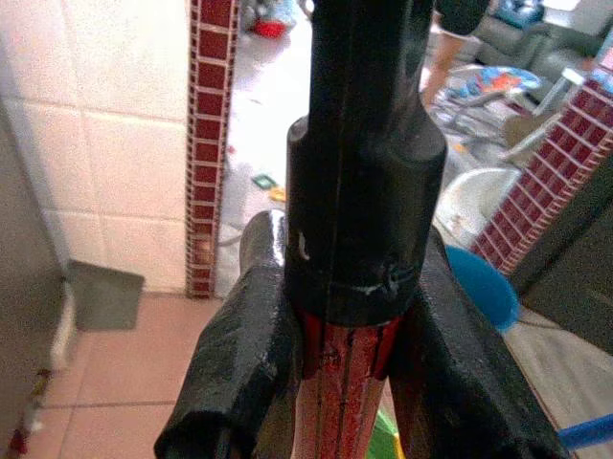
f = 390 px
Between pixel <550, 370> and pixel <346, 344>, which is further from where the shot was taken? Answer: pixel <550, 370>
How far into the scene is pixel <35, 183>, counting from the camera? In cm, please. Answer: 77.1
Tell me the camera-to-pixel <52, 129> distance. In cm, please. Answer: 69.5
